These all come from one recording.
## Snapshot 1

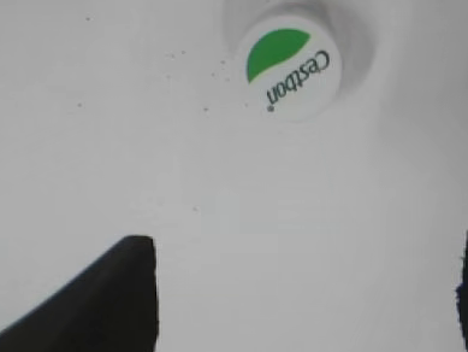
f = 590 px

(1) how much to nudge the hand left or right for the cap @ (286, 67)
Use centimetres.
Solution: 0.6 centimetres left
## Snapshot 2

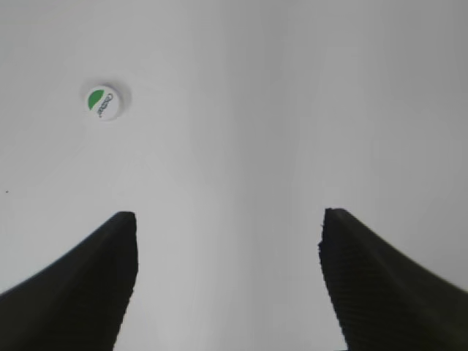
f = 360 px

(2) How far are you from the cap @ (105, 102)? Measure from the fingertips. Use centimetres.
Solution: roughly 23.4 centimetres
